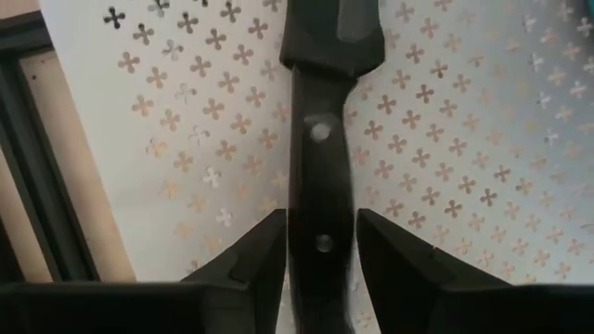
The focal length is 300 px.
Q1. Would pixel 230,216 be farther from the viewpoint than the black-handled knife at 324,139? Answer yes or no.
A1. Yes

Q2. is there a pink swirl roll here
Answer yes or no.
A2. No

